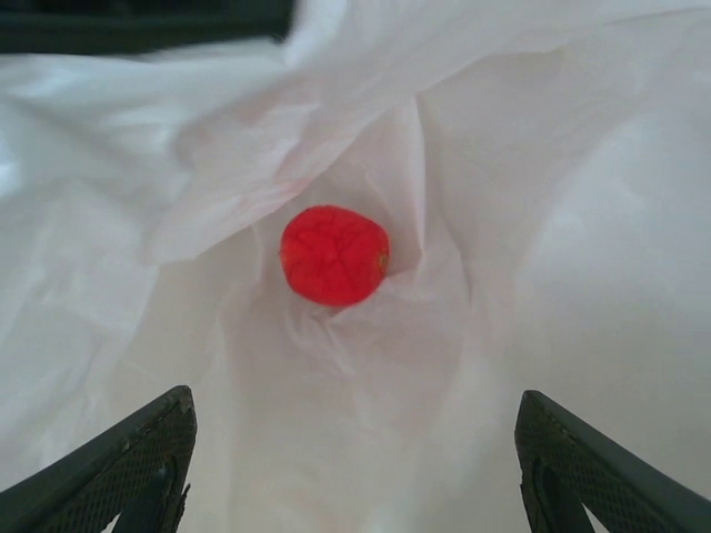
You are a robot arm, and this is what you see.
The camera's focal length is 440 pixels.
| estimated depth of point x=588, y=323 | 24.1 cm |
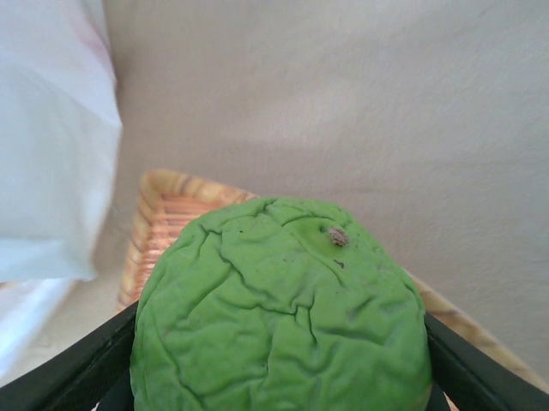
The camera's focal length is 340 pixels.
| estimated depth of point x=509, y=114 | 14.6 cm |
